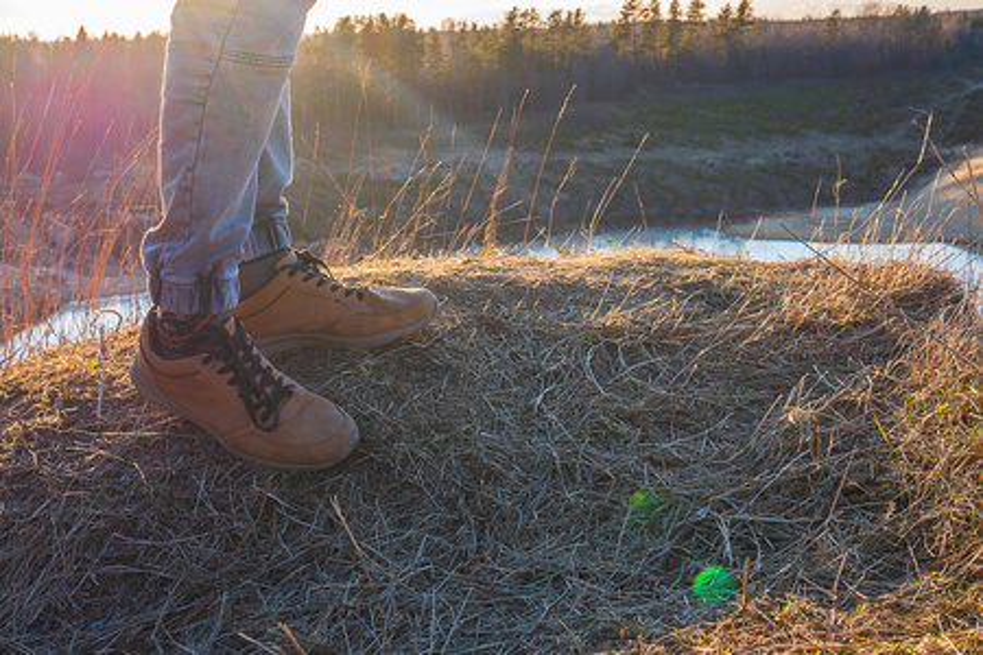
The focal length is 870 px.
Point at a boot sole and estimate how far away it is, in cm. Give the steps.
Position in the image: (228, 448)
Edges: (129, 378), (335, 466)
Apparent size = √((335 − 129)² + (466 − 378)²) = 224 px
Physical size ≈ 27.2 cm
Distance from the camera = focal length × physical size ÷ apparent size = 870 × 27.2 ÷ 224 = 105.6 cm
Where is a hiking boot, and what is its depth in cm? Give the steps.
Position in the image: (241, 398)
Edges: (140, 343), (348, 453)
Apparent size = √((348 − 140)² + (453 − 343)²) = 235 px
Physical size ≈ 27.3 cm
Distance from the camera = focal length × physical size ÷ apparent size = 870 × 27.3 ÷ 235 = 101.1 cm
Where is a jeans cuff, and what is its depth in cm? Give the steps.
Position in the image: (195, 295)
Edges: (151, 295), (237, 295)
Apparent size = 237 − 151 = 86 px
Physical size ≈ 9.2 cm
Distance from the camera = focal length × physical size ÷ apparent size = 870 × 9.2 ÷ 86 = 93.1 cm
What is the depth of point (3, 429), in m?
1.11
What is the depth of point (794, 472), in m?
1.04
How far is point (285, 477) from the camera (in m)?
1.03
